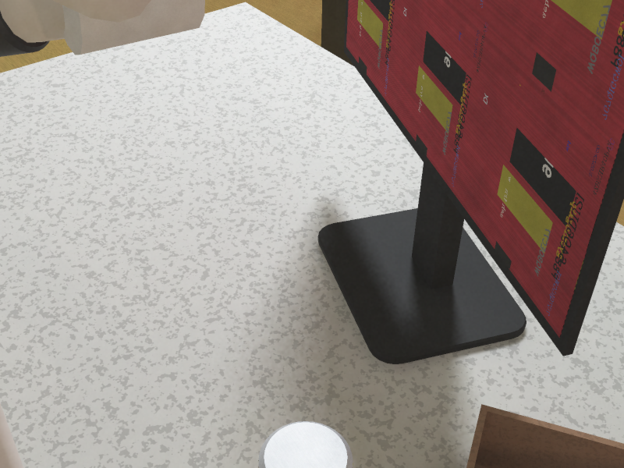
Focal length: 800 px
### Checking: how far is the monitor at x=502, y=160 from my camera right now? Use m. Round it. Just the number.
0.63

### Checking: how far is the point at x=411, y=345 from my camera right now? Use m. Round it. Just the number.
0.79

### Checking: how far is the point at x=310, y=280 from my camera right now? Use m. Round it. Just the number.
0.87

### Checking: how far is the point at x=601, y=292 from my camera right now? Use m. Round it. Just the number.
0.87

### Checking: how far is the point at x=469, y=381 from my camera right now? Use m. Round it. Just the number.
0.77

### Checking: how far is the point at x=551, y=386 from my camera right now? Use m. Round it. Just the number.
0.76

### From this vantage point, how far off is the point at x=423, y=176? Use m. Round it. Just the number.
0.82

